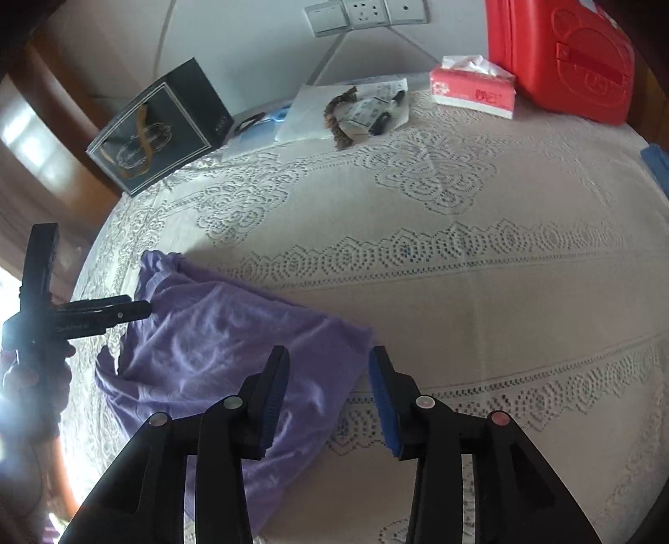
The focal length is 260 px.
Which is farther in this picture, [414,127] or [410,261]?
[414,127]

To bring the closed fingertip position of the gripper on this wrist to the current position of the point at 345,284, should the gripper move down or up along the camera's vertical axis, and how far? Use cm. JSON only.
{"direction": "up", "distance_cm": 3.6}

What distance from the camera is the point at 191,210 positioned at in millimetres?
319

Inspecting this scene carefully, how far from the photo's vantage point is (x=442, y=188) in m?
0.21

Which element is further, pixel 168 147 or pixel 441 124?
pixel 168 147

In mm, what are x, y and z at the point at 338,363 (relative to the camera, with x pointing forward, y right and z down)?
(162, 6, 51)

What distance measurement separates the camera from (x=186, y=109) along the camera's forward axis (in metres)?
0.30

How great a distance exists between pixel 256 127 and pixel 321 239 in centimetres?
28.9

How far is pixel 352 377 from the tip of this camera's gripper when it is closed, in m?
0.04

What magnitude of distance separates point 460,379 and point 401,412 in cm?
10.0

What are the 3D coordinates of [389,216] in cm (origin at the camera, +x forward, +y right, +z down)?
(21.6, 5.2, -6.0)

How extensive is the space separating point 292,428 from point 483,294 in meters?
0.16

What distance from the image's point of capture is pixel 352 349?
165 mm

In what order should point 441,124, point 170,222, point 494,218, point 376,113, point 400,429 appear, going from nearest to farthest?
1. point 400,429
2. point 494,218
3. point 441,124
4. point 376,113
5. point 170,222

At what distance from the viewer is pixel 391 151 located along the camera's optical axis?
25.1 cm

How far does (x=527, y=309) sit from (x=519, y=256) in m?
0.04

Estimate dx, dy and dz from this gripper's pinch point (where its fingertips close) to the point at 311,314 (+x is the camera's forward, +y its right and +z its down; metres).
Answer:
(0.050, -0.014, -0.016)

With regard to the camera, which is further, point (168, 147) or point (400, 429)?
point (168, 147)

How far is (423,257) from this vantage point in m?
0.19

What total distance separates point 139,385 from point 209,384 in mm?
108

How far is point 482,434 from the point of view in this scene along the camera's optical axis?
6.1 cm

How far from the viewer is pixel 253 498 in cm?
12.9

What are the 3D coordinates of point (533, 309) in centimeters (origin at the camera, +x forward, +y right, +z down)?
(14.6, 15.1, 1.8)

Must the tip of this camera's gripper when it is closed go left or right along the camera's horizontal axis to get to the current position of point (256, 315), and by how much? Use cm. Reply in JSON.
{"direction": "left", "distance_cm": 5.6}

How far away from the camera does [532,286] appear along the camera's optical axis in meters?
0.15

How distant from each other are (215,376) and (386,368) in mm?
138

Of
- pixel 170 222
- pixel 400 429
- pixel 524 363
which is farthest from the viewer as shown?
pixel 170 222
